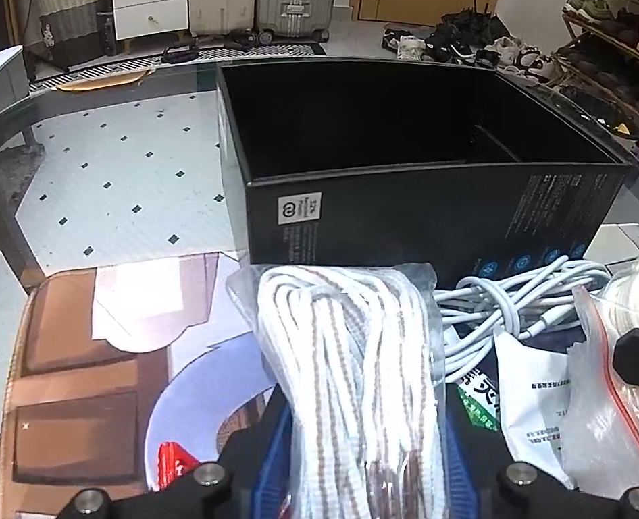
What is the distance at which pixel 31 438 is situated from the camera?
0.124 meters

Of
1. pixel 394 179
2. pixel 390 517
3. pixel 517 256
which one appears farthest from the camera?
pixel 517 256

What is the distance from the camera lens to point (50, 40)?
1501 millimetres

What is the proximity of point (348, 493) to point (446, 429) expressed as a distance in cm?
2.8

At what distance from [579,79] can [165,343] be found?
6.419 ft

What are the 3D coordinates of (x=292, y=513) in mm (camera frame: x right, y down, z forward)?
(-7, 56, 79)

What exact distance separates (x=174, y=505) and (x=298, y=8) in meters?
1.931

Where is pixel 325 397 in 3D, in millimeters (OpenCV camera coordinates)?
(1, 33, 95)

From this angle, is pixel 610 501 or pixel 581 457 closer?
pixel 610 501

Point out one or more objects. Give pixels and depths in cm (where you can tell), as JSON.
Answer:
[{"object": "round glass table", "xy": [66, 190]}, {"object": "open black box", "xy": [424, 177], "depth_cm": 12.6}, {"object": "printed mat", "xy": [86, 379], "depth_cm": 14.6}, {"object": "red packet", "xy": [177, 463]}, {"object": "white printed pouch", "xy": [539, 406], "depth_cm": 12.4}]

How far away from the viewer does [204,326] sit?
0.169m

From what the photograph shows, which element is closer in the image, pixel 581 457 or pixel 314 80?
pixel 581 457

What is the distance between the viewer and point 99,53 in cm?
160.2

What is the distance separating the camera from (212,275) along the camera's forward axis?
188mm

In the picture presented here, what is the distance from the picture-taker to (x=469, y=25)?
1.930m

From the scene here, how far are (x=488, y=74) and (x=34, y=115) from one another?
0.437 meters

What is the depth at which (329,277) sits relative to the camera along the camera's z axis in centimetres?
12.0

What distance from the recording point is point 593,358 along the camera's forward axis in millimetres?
112
